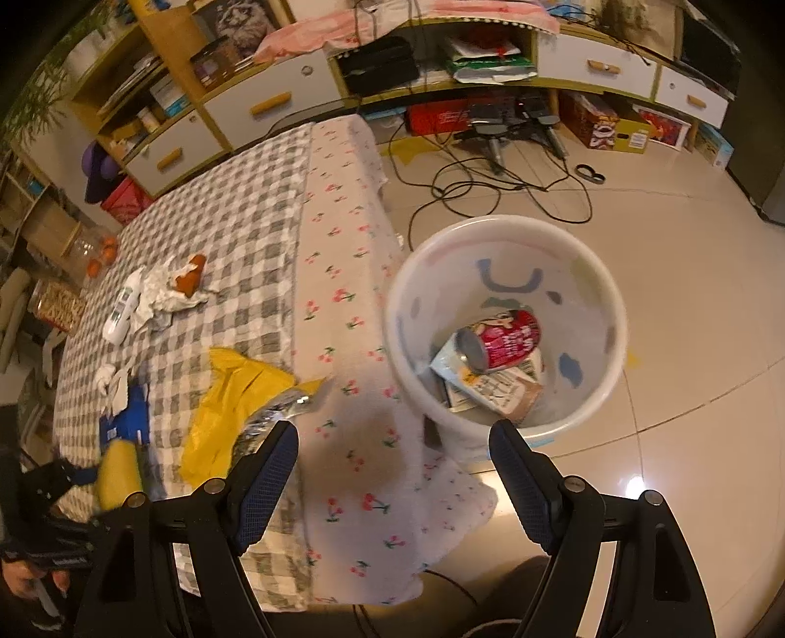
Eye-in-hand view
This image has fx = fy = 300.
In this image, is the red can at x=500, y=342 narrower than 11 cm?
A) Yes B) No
A) Yes
